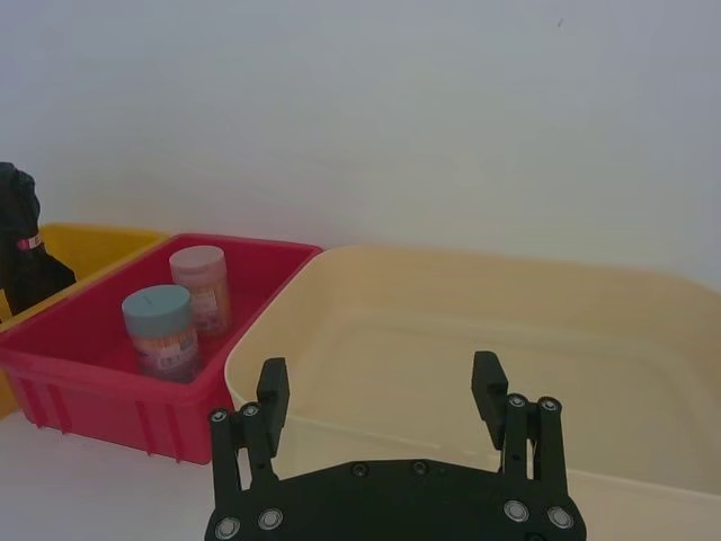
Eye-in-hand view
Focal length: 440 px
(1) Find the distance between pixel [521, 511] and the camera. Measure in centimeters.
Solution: Pixel [521, 511] sits about 10.0 centimeters away.
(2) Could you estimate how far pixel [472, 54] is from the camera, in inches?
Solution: The camera is 14.5 inches from pixel [472, 54].
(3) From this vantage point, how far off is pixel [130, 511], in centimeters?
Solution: About 28.2 centimeters.
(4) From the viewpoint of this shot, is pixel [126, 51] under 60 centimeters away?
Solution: yes
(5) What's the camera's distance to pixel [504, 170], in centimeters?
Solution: Estimated at 40.2 centimeters.
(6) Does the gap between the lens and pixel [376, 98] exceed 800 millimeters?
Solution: no
